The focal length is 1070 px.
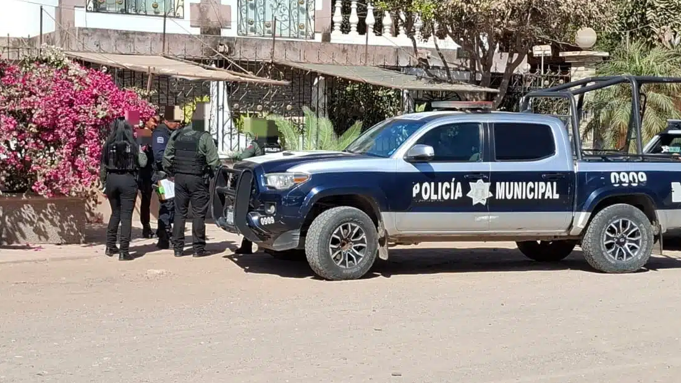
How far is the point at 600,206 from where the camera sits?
1237cm

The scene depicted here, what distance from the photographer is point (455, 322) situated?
9.06 metres

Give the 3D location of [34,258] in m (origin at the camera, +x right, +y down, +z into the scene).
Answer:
(-3.57, 0.78, 12.40)

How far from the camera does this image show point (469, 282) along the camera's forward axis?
37.4 feet

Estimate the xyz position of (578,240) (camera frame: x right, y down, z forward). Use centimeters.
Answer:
(274, 56, 1230)

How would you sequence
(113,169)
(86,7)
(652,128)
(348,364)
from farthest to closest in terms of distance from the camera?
(652,128) > (86,7) > (113,169) > (348,364)

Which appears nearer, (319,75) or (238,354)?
(238,354)

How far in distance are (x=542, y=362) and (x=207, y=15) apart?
12268 millimetres

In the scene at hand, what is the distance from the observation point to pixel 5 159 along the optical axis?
12.9m

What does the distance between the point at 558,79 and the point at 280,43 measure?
6434 millimetres

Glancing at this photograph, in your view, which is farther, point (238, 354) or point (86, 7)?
point (86, 7)

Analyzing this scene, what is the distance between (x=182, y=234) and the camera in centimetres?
1279

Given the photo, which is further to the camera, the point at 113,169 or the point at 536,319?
the point at 113,169

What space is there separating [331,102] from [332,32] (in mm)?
1321

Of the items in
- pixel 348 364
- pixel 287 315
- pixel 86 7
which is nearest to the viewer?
pixel 348 364

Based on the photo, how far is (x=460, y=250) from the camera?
1443cm

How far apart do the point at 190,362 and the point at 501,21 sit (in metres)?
12.0

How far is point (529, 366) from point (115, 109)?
283 inches

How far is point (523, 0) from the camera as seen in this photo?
17.6 meters

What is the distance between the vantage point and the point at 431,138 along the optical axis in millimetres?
11525

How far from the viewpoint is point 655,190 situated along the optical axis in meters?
12.3

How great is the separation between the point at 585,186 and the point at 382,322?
157 inches

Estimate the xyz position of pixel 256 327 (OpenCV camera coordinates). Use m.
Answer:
(-0.68, 1.11, 8.73)
